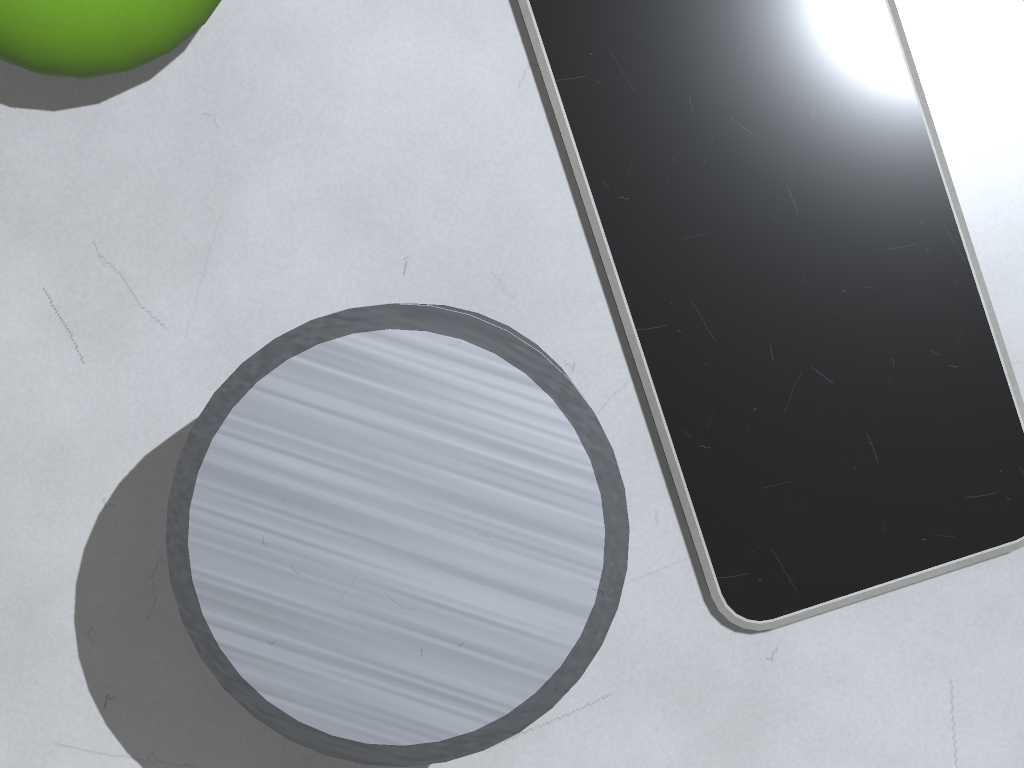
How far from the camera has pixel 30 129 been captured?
0.581 meters

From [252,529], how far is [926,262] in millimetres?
164

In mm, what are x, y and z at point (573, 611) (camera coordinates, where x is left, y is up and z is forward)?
(-10, -36, 473)

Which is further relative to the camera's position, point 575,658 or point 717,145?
point 717,145

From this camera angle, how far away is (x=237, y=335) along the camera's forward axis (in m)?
0.582

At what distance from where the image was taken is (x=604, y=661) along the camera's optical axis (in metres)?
0.584

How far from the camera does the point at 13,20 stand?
20.92 inches

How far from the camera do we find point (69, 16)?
52.9cm

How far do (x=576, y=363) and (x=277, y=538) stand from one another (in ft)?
0.405

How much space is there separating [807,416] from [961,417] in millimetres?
30

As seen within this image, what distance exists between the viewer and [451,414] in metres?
0.472

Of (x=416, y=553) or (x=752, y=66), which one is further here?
(x=752, y=66)

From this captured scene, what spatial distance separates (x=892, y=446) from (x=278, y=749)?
0.436 feet

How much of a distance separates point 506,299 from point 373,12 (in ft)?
0.201

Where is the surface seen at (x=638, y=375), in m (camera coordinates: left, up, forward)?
(-0.025, 0.002, 0.582)

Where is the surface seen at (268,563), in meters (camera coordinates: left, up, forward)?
(0.038, -0.028, 0.473)

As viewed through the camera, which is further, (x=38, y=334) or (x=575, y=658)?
(x=38, y=334)

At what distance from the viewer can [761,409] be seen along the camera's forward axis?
574 millimetres

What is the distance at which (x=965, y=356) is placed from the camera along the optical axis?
0.574 meters

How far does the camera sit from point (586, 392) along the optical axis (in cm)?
58.2

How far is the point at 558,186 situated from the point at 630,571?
0.250ft
